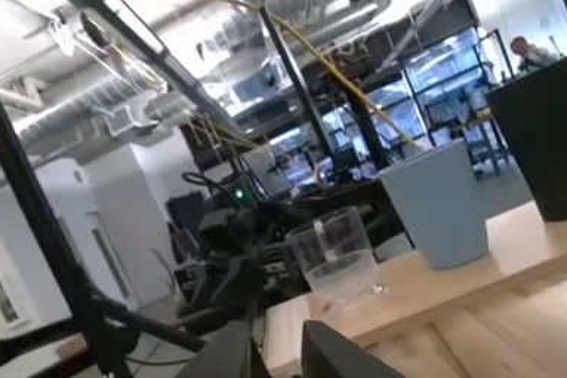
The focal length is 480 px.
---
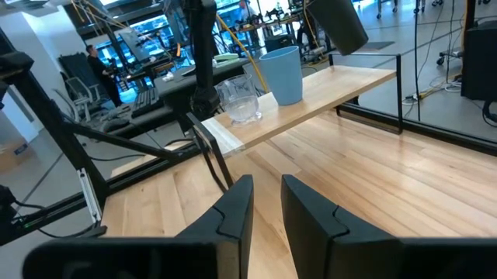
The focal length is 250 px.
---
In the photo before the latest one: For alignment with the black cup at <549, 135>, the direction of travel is right.
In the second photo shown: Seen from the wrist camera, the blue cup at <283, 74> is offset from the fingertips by 5.8 cm right.
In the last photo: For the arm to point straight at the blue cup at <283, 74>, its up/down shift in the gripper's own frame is 0.6 cm up.
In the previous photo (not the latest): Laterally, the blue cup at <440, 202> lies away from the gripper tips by 16.5 cm right.
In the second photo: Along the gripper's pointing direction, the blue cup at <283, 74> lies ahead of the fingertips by 40.5 cm.
